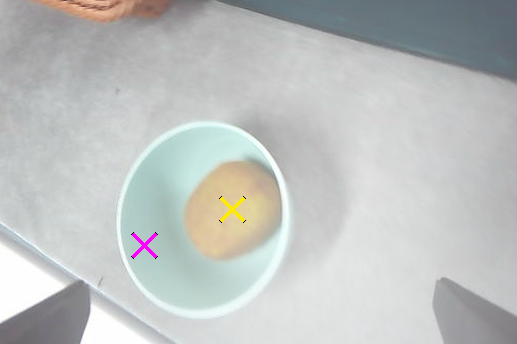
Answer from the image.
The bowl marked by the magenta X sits 211 millimetres from the gripper's fingertips.
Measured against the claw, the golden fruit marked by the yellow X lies left.
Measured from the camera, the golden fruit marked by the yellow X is 291 millimetres away.
